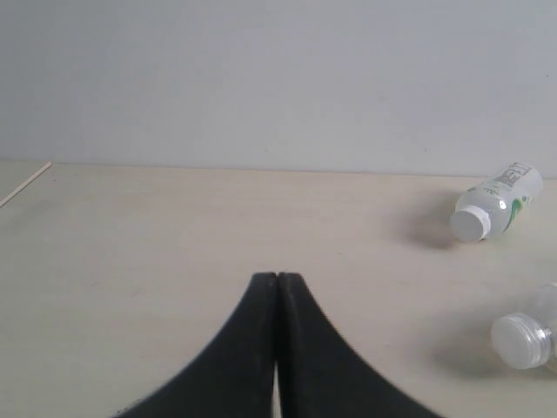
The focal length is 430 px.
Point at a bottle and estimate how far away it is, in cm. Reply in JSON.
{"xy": [486, 209], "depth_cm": 49.7}
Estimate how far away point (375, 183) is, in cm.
67.2
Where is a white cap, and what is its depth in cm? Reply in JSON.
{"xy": [471, 222], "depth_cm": 48.9}
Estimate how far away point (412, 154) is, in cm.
68.9
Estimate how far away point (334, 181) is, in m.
0.68
